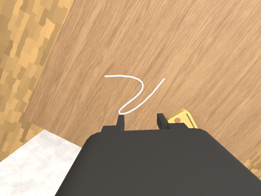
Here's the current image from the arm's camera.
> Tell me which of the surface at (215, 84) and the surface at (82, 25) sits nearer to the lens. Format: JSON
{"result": "surface at (82, 25)"}
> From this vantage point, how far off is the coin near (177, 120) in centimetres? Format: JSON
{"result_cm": 41.6}
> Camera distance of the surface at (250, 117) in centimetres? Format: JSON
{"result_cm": 42.6}
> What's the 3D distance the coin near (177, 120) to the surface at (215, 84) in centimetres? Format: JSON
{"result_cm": 17.3}
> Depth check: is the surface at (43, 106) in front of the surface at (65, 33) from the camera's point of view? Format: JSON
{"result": false}
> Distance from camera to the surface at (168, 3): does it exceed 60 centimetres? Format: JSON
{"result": false}
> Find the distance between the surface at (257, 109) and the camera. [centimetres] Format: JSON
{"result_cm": 41.9}
